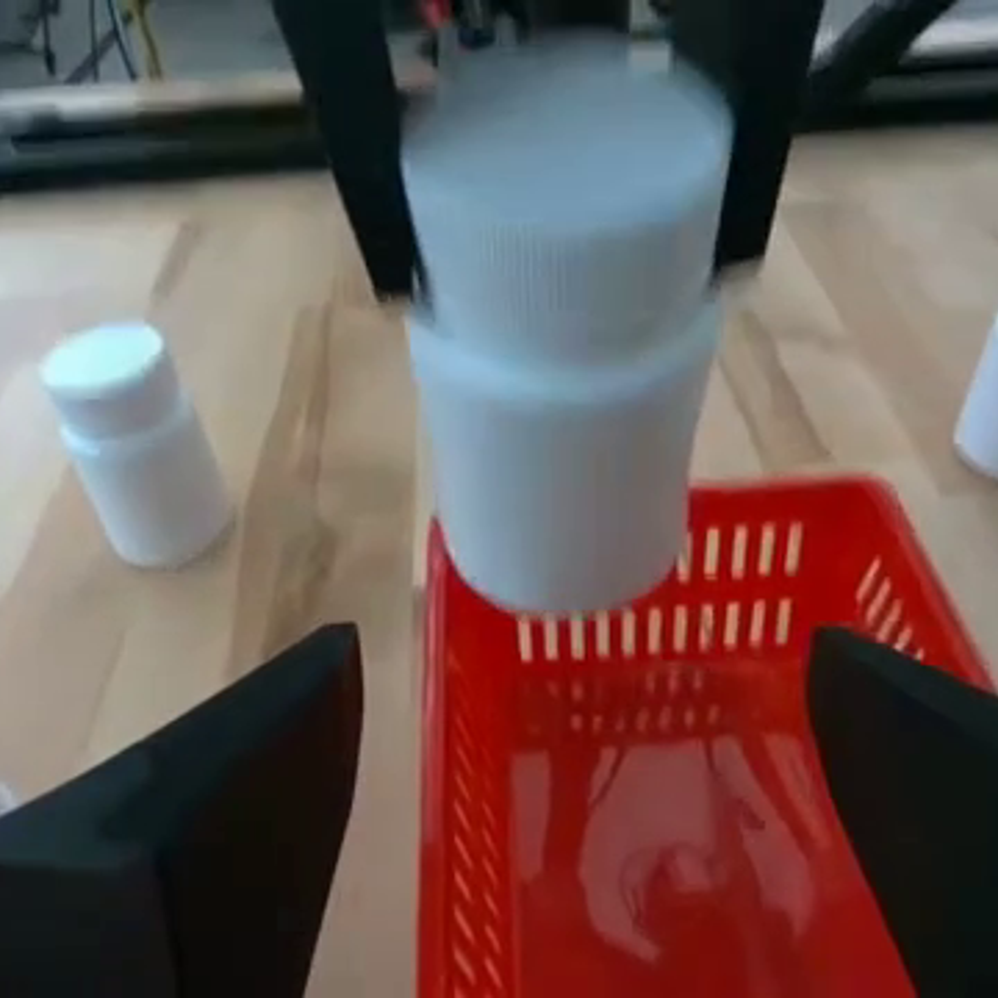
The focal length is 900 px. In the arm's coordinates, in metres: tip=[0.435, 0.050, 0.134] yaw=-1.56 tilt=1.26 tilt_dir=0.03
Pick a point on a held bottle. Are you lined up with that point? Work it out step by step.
Held bottle: at (561, 345)
Going straight down, the gripper lands: below the picture
Error right in the picture ~ -0.001 m
Error up in the picture ~ 0.008 m
Picture right, in the arm's axes = (cos(yaw), sin(yaw)) = (cos(-1.56), sin(-1.56)) = (0.011, -1.000)
Picture up, in the arm's axes = (-sin(yaw), cos(yaw)) = (1.000, 0.011)
Move = error right * picture right + error up * picture up = -0.001 * (0.011, -1.000) + 0.008 * (1.000, 0.011) = (0.008, 0.001) m
Target = tip + move = (0.435, 0.050) + (0.008, 0.001) = (0.443, 0.051) m
Length of the move = sqrt(0.008**2 + 0.001**2) = 0.008 m
Lined up (within 0.02 m)? 0.008 < 0.02, so yes
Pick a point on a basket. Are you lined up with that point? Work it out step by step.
Basket: at (916, 594)
Going straight down, the gripper lands: below the picture
Error right in the picture ~ 0.076 m
Error up in the picture ~ 0.068 m
Picture right, in the arm's axes = (cos(yaw), sin(yaw)) = (cos(-1.56), sin(-1.56)) = (0.011, -1.000)
Picture up, in the arm's axes = (-sin(yaw), cos(yaw)) = (1.000, 0.011)
Move = error right * picture right + error up * picture up = 0.076 * (0.011, -1.000) + 0.068 * (1.000, 0.011) = (0.069, -0.075) m
Target = tip + move = (0.435, 0.050) + (0.069, -0.075) = (0.504, -0.025) m
Length of the move = sqrt(0.069**2 + (-0.075)**2) = 0.102 m
Lined up (within 0.02 m)? 0.102 >= 0.02, so no
